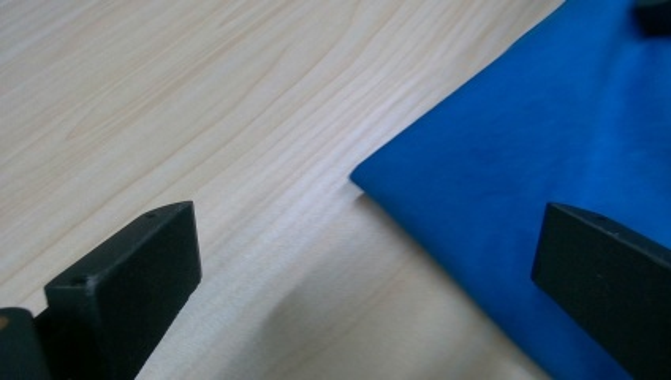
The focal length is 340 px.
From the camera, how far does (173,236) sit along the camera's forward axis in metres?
0.077

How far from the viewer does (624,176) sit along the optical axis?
103 millimetres

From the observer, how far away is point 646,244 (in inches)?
2.58

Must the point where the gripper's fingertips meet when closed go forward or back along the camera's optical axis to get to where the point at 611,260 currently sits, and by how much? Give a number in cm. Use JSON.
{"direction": "back", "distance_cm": 4.5}

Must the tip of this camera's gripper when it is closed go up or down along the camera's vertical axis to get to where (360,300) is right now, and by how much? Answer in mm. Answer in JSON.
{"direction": "down", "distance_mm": 29}

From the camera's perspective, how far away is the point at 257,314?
116 millimetres

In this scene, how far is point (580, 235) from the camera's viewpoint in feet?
0.248

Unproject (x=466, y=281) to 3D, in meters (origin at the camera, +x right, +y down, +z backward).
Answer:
(0.042, 0.029, -0.111)

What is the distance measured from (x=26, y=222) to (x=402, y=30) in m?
0.194

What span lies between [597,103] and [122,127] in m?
0.207

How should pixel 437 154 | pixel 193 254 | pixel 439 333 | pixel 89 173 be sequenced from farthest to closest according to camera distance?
pixel 89 173 > pixel 437 154 > pixel 439 333 > pixel 193 254

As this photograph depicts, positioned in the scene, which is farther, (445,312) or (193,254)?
(445,312)

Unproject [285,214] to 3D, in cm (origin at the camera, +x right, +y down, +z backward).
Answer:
(-1.9, 0.9, -13.3)

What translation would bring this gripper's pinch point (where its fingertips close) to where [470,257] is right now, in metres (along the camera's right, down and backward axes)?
(0.035, 0.015, 0.000)

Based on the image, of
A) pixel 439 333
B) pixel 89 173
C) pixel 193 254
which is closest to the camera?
pixel 193 254

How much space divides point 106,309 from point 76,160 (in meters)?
0.138

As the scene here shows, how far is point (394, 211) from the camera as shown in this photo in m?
0.124

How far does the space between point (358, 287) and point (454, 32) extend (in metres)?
0.132

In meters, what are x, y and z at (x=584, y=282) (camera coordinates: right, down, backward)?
(0.054, 0.020, -0.074)

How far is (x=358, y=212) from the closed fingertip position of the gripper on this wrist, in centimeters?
1.6

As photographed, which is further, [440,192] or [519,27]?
[519,27]

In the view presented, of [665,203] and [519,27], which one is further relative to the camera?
[519,27]

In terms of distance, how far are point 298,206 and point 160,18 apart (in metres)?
0.162

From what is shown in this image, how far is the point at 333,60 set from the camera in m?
0.170

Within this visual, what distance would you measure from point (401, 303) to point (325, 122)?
0.082 metres

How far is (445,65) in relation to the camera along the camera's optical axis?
0.159 metres

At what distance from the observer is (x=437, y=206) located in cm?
12.3
